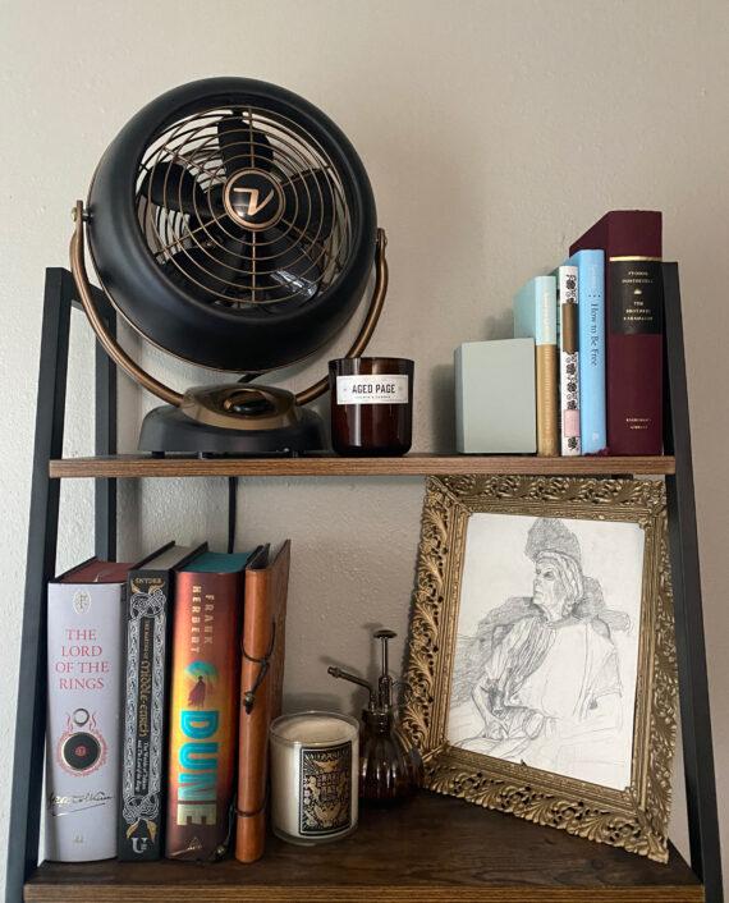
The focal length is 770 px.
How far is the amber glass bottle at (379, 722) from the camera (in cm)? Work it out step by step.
Edge pixels: (373, 631), (406, 798)
Actual span ≈ 19.7 cm
Span in pixels = √((406 − 373)² + (798 − 631)²) = 170 px
Depth = focal length × actual span / span in pixels = 770 × 19.7 / 170 = 89.2 cm
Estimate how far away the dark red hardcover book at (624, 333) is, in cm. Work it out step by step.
Edge pixels: (615, 211), (617, 455)
Actual span ≈ 24.7 cm
Span in pixels = √((617 − 615)² + (455 − 211)²) = 244 px
Depth = focal length × actual span / span in pixels = 770 × 24.7 / 244 = 77.9 cm
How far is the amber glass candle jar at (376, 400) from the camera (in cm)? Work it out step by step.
Edge pixels: (371, 356), (371, 456)
Actual span ≈ 10.3 cm
Span in pixels = 456 − 356 = 100 px
Depth = focal length × actual span / span in pixels = 770 × 10.3 / 100 = 79.3 cm
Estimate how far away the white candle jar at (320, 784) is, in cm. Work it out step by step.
Edge pixels: (314, 711), (314, 842)
Actual span ≈ 13.9 cm
Span in pixels = 842 − 711 = 131 px
Depth = focal length × actual span / span in pixels = 770 × 13.9 / 131 = 81.7 cm
